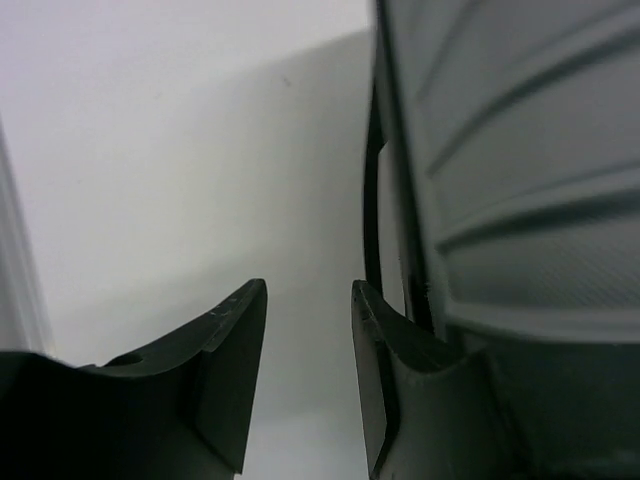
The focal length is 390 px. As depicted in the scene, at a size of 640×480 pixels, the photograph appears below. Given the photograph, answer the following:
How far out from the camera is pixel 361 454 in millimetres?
273

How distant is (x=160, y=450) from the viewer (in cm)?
6.2

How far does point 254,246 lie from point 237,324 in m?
0.189

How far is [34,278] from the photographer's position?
12.09 inches

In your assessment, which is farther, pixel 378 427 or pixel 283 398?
pixel 283 398

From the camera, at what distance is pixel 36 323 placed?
30.6 cm

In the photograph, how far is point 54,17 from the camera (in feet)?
1.028

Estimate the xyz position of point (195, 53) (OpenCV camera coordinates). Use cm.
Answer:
(-9.8, -14.8, 29.9)

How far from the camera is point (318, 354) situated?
280 mm

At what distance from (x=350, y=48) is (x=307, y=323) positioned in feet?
0.670

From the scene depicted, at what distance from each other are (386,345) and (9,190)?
1.181ft

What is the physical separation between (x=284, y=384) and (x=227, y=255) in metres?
0.102

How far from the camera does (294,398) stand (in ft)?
0.918

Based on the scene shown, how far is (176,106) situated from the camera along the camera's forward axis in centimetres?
29.8

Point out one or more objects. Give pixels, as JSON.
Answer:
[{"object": "ribbed shell", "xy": [520, 150]}]

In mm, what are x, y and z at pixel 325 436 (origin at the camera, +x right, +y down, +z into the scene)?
(2, 136, 277)

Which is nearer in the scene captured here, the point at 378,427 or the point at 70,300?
the point at 378,427
